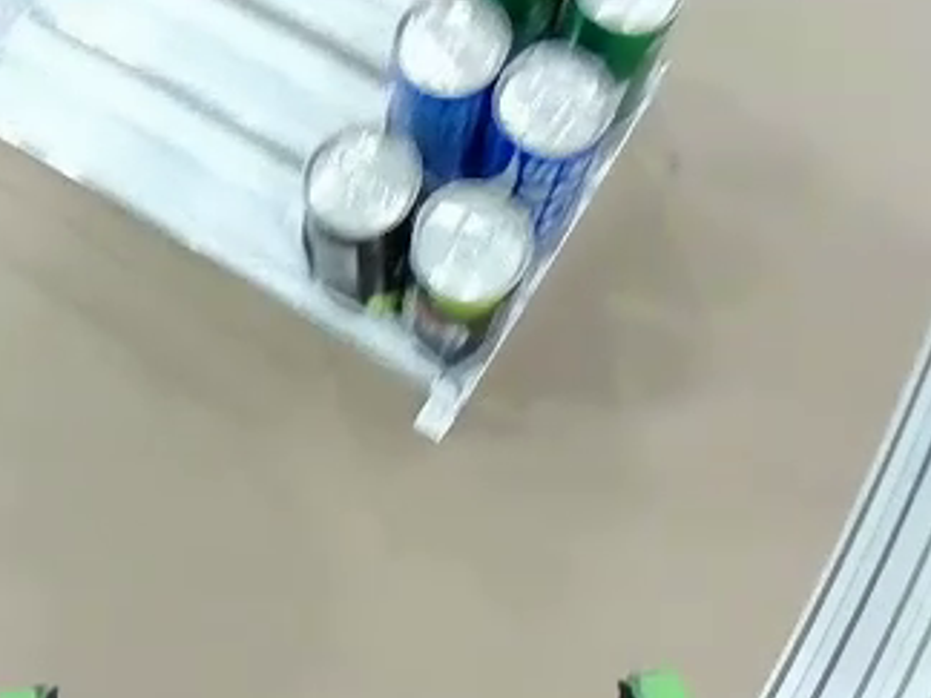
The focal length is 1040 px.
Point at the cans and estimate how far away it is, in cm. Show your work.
Location: (469, 113)
Edges: (391, 75), (488, 101)
Size in the image = √((488 - 391)² + (101 - 75)²) = 100 px
Physical size ≈ 4.4 cm
Depth = focal length × physical size / size in the image = 1040 × 4.4 / 100 = 45.8 cm
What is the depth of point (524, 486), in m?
0.538
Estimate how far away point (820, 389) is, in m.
0.545
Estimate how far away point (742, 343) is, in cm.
55.3
